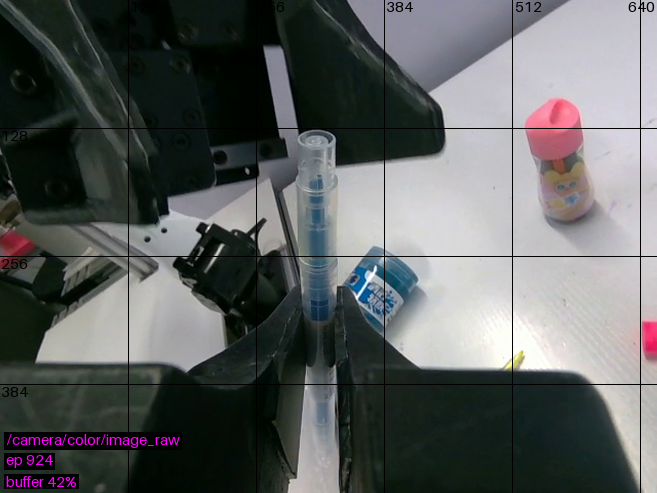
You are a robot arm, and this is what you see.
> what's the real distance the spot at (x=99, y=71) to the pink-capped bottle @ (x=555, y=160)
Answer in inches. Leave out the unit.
14.2
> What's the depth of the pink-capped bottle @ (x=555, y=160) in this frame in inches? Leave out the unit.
13.7
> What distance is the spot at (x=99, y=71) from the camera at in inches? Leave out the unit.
3.1
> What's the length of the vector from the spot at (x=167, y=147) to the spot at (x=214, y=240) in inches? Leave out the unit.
12.4
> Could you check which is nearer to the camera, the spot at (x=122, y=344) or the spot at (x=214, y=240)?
spot at (x=214, y=240)
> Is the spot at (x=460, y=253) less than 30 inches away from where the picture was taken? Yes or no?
Yes
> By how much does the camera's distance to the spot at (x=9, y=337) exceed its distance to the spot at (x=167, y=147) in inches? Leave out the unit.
52.9
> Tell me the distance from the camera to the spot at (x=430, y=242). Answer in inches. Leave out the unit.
18.9
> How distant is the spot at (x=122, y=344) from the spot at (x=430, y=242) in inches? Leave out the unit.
21.5
